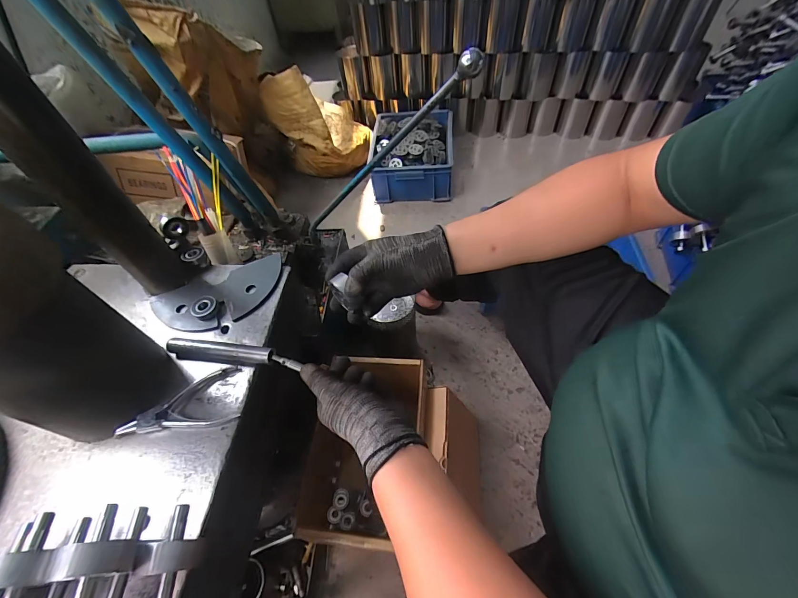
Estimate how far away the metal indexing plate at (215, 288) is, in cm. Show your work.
Opposite edges: (157, 318), (281, 257)
Real size ≈ 20.1 cm
Size in the image = √((281 - 157)² + (318 - 257)²) = 138 px
Focal length ≈ 350 px
Distance = focal length × real size / size in the image = 350 × 20.1 / 138 = 51.0 cm
